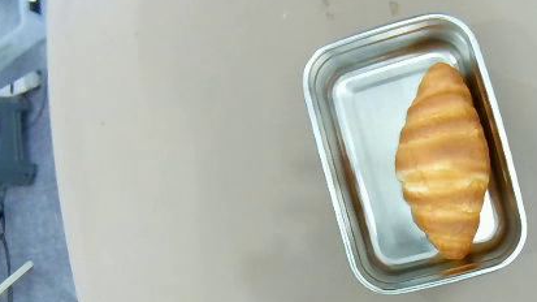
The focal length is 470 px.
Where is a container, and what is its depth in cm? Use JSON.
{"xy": [360, 81], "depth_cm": 37.2}
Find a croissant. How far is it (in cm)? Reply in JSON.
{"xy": [442, 160], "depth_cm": 32.3}
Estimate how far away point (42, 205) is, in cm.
152.6
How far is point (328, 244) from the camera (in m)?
0.394
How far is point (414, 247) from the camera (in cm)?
37.6
